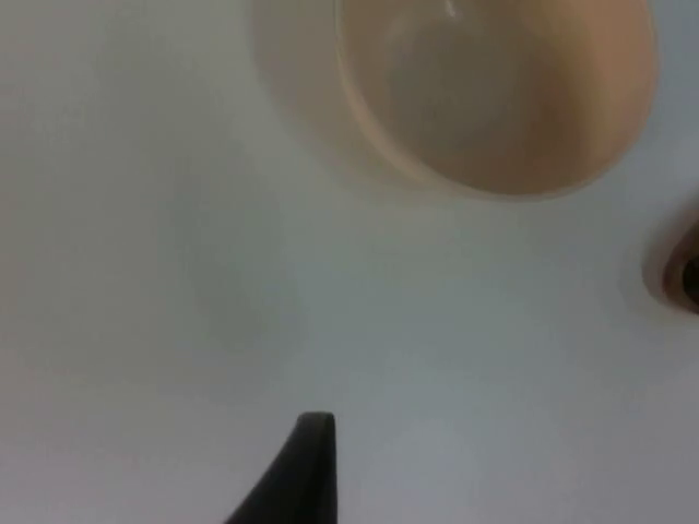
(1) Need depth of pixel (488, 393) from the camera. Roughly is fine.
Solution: Maybe 0.34 metres.
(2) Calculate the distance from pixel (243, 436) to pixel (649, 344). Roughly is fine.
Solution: About 0.22 metres apart.
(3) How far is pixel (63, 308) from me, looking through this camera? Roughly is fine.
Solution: It's 0.30 metres away.
